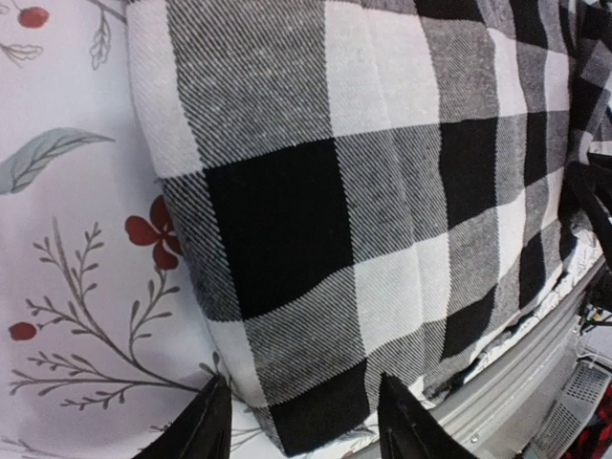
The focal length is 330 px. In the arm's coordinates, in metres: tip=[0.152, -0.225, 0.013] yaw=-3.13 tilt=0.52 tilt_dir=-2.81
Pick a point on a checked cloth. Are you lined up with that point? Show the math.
Checked cloth: at (360, 157)
Going straight down, the gripper lands at: (296, 380)
Gap right in the picture ≈ 0.022 m
Gap up in the picture ≈ 0.069 m
Picture right, in the arm's axes = (cos(yaw), sin(yaw)) = (cos(-3.13), sin(-3.13)) = (-1.000, -0.012)
Picture up, in the arm's axes = (-sin(yaw), cos(yaw)) = (0.012, -1.000)
Move = gap right * picture right + gap up * picture up = 0.022 * (-1.000, -0.012) + 0.069 * (0.012, -1.000) = (-0.021, -0.069) m
Target = tip + move = (0.152, -0.225) + (-0.021, -0.069) = (0.131, -0.294) m
Length of the move = sqrt((-0.021)^2 + (-0.069)^2) = 0.072 m
Lined up (within 0.02 m)? 0.072 >= 0.02, so no
